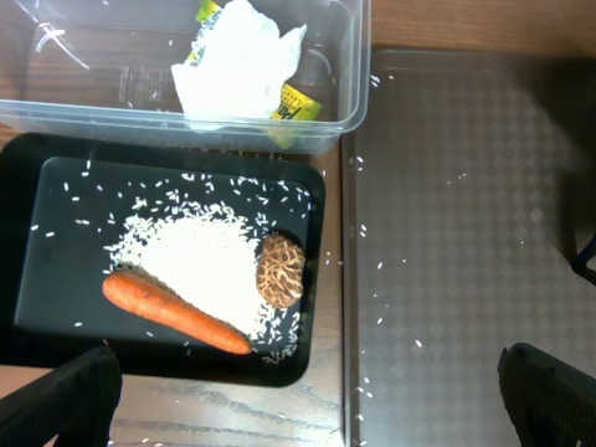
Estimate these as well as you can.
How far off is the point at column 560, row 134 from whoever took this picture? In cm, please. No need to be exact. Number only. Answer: 39
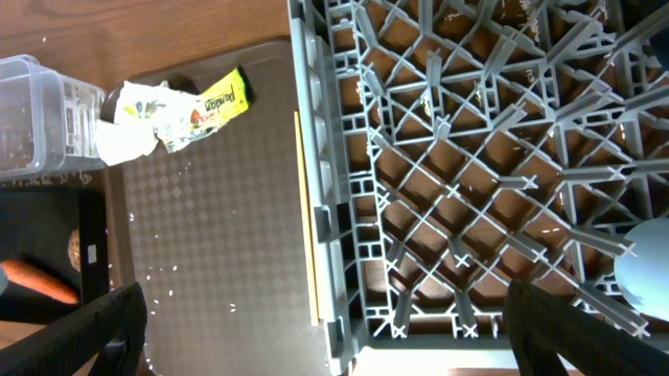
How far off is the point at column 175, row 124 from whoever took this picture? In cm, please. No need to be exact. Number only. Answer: 41
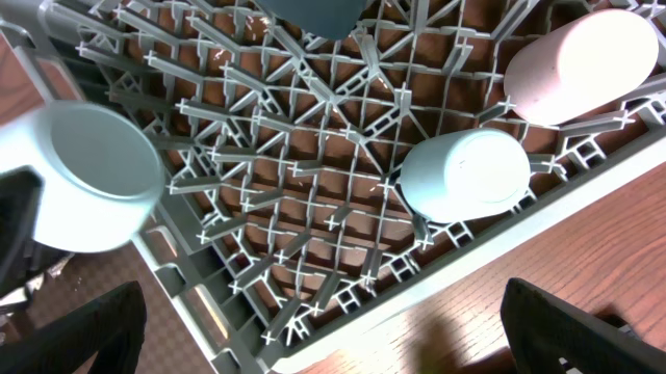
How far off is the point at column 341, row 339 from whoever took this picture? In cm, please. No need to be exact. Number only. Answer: 35
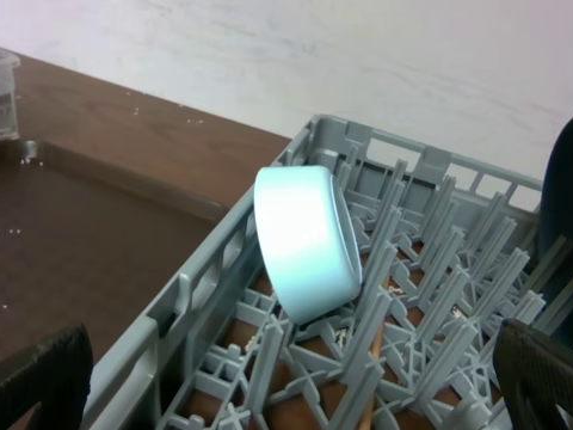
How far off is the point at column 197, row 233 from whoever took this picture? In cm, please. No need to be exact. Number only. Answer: 39
